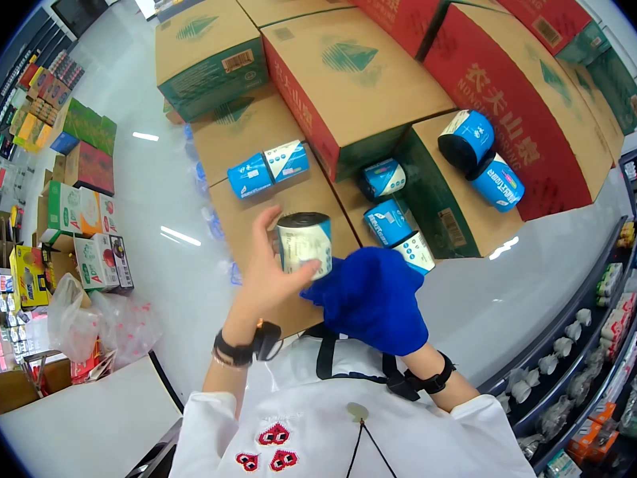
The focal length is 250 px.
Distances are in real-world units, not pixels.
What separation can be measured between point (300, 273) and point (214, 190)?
35.3 centimetres

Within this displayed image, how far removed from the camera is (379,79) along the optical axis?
38.6 cm

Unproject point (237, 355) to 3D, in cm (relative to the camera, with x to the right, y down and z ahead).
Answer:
(-11.9, 16.9, 31.4)

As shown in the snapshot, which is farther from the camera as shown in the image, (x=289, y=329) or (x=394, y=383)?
(x=289, y=329)

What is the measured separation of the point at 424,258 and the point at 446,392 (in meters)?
0.262

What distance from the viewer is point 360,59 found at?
15.37 inches

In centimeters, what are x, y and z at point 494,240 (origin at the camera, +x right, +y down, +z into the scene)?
(30.6, 0.1, 34.8)

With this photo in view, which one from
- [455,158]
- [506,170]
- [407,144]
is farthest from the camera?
[407,144]

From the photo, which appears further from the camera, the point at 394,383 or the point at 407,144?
the point at 407,144

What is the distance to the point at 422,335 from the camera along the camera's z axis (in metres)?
0.291

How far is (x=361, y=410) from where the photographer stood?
0.827ft

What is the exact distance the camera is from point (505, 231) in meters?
0.351

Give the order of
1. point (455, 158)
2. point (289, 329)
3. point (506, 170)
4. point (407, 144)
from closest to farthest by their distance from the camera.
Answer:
point (506, 170)
point (455, 158)
point (407, 144)
point (289, 329)

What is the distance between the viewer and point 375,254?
0.329 m

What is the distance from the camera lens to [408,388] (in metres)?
0.320

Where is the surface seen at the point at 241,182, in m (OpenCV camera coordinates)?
(-0.159, -0.116, 0.479)

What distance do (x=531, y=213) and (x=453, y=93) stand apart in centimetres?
27.8

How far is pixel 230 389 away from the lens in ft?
1.001

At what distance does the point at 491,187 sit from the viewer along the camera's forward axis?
0.310 meters

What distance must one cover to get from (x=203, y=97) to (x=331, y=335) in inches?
26.22

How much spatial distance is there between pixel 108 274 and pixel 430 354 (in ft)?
5.786

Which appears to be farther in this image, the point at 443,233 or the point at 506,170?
the point at 443,233

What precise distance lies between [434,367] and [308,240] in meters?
0.263
